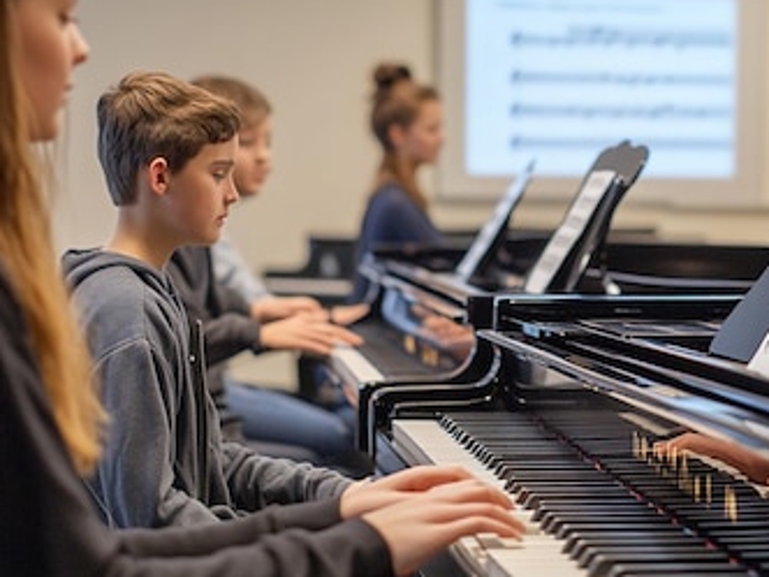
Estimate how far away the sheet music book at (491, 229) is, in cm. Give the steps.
Endpoints: (535, 160), (458, 280)
Physical size ≈ 37.1 cm
Size in the image = √((535 - 458)² + (280 - 160)²) = 143 px
Focal length ≈ 1410 px
Distance from the camera = focal length × physical size / size in the image = 1410 × 37.1 / 143 = 365.8 cm
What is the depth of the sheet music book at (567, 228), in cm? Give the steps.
Endpoints: (606, 169), (532, 294)
Physical size ≈ 30.1 cm
Size in the image = √((606 - 532)² + (294 - 169)²) = 145 px
Distance from the camera = focal length × physical size / size in the image = 1410 × 30.1 / 145 = 292.7 cm
